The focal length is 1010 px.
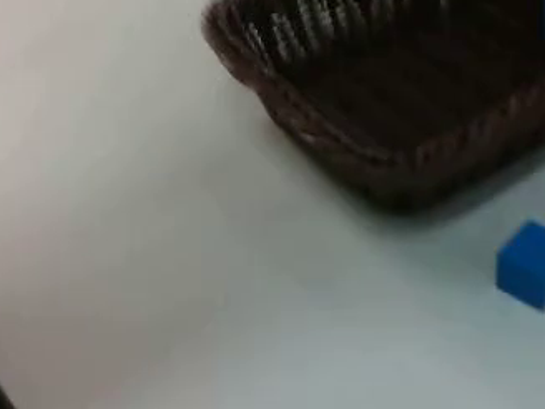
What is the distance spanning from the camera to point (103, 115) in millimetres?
635

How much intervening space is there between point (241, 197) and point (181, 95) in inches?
4.07

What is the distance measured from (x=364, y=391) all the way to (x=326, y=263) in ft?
0.278

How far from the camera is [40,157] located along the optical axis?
0.612 m

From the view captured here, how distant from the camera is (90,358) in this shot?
49.9 centimetres

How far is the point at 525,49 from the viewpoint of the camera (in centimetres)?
63.1

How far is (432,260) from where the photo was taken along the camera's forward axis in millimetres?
524

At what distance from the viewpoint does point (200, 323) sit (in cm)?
50.8

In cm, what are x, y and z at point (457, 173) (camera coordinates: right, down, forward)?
(9.7, -1.6, 52.4)

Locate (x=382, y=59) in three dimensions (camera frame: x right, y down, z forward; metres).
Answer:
(0.069, -0.091, 0.637)

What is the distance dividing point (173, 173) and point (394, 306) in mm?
163

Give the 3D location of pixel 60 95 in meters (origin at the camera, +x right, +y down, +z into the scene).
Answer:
(-0.131, -0.068, 0.654)

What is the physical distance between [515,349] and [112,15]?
0.383 meters

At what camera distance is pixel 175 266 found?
0.537 m

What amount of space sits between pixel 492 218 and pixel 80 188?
0.233m

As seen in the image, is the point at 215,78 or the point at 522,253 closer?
the point at 522,253

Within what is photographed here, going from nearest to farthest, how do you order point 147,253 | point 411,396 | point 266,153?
point 411,396, point 147,253, point 266,153

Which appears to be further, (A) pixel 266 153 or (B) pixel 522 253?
(A) pixel 266 153

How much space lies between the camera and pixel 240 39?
1.951ft

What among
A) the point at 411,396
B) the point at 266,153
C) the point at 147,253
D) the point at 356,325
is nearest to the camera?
the point at 411,396

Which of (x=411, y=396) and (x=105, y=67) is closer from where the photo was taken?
(x=411, y=396)

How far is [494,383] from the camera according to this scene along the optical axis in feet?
1.519

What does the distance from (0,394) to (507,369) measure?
0.787ft
